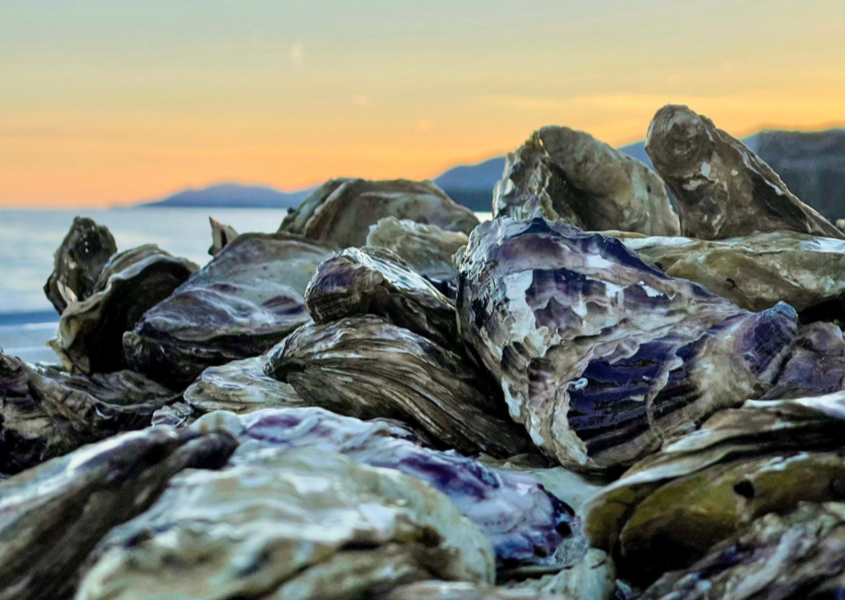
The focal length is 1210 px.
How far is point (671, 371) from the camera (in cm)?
33.5
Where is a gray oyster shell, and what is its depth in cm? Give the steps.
Position in the image: (447, 472)
Endpoints: (204, 417), (585, 544)
Span in the image = sqrt((585 - 204)**2 + (544 - 417)**2) = 402 px
Real span ~ 10.0 cm
Distance = focal length * real span / span in the image = 1210 * 10.0 / 402 = 30.1 cm
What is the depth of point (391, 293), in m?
0.413
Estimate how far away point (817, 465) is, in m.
0.268
